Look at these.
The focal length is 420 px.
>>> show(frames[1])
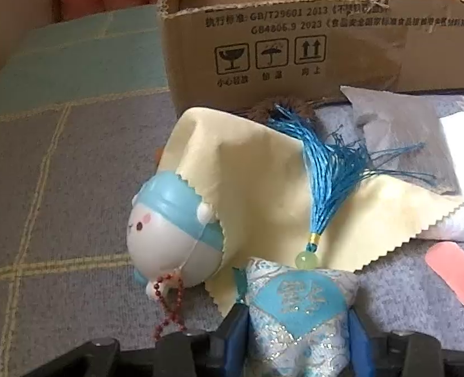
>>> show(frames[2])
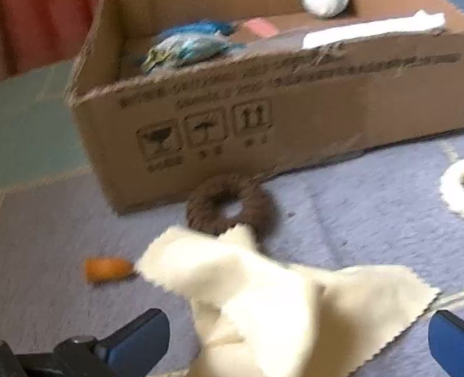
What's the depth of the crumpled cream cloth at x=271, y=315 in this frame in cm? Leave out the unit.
12.5
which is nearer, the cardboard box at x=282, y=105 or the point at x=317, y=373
point at x=317, y=373
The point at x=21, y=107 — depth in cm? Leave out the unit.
35.1
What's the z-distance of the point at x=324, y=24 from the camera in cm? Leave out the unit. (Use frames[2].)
38.7
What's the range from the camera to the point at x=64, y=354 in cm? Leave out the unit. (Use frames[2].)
8.2
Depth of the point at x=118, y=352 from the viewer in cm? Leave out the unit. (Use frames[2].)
9.9
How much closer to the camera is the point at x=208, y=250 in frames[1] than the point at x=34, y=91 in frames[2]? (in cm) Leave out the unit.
21.5
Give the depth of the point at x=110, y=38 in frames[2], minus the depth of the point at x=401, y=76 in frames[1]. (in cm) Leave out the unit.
6.1
